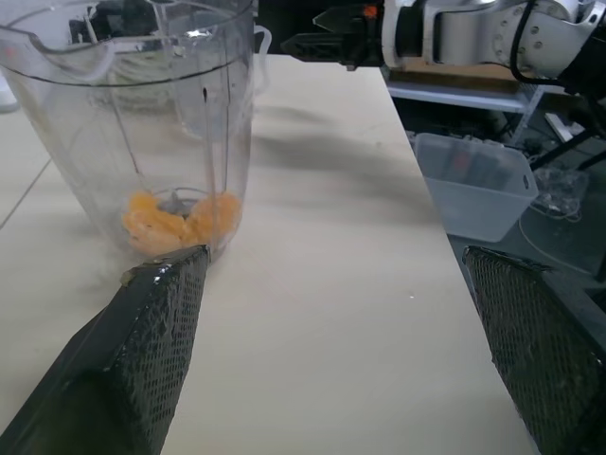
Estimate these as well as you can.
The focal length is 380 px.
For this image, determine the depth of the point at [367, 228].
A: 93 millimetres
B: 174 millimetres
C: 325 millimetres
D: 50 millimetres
C
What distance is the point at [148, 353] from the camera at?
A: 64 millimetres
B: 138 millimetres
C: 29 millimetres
A
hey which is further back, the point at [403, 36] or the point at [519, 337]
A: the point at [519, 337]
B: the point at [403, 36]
B
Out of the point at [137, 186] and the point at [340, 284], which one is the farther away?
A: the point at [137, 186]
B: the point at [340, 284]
B
